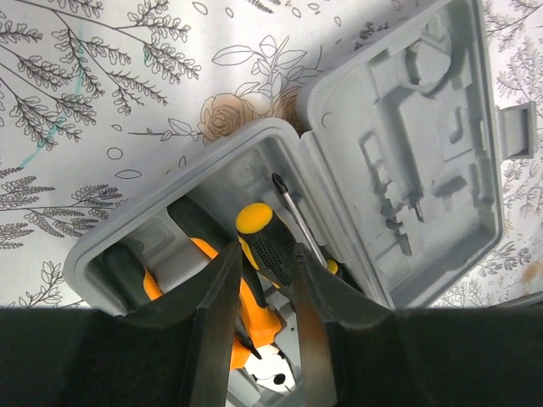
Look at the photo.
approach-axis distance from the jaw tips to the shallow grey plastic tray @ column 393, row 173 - 7.0 centimetres.
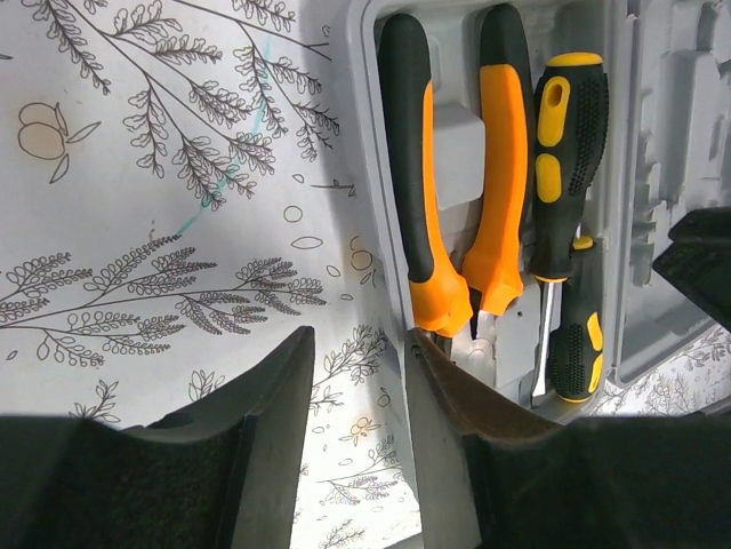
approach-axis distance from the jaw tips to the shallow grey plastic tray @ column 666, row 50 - 14.8 centimetres.
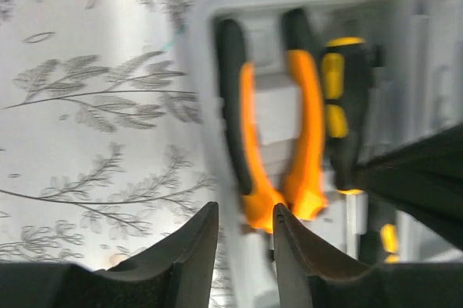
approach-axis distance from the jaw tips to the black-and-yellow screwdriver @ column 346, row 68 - 5.7 centimetres.
